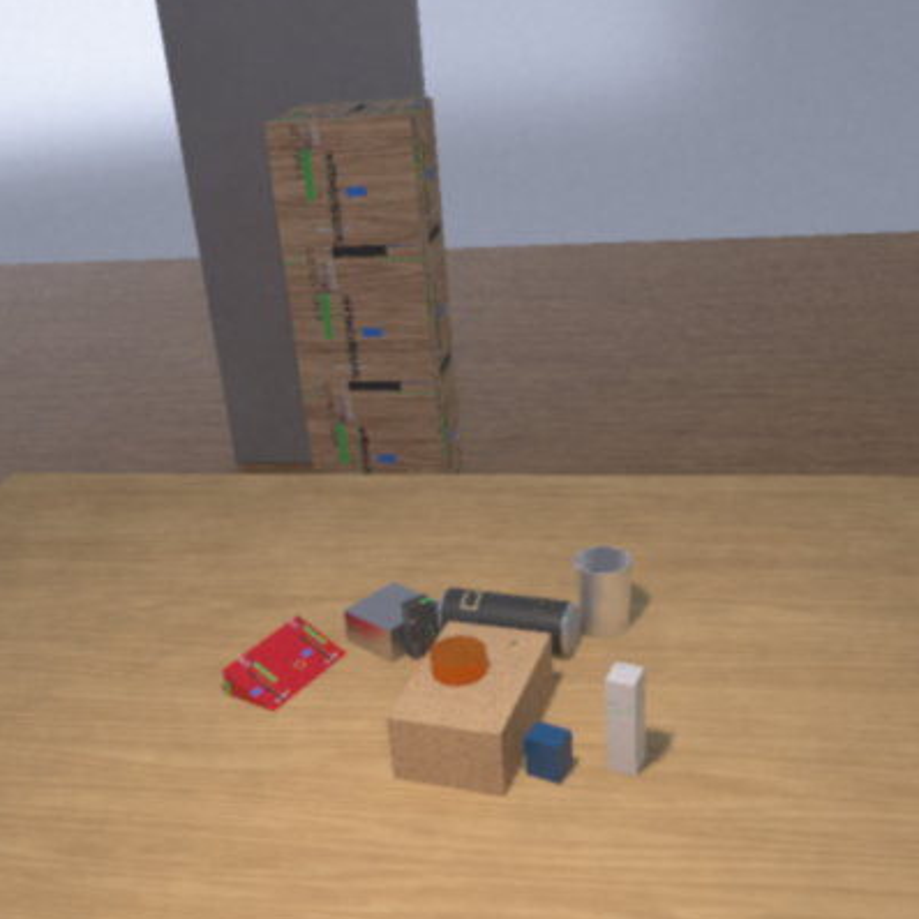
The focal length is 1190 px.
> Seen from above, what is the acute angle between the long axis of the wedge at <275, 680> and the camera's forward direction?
~35°
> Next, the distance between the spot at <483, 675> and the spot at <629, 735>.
~13.5 centimetres
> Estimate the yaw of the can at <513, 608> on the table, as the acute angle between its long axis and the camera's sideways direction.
~20°
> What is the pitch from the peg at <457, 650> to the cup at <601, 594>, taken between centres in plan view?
~21.3 centimetres
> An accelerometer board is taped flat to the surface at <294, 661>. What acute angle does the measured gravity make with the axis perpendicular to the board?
~26°
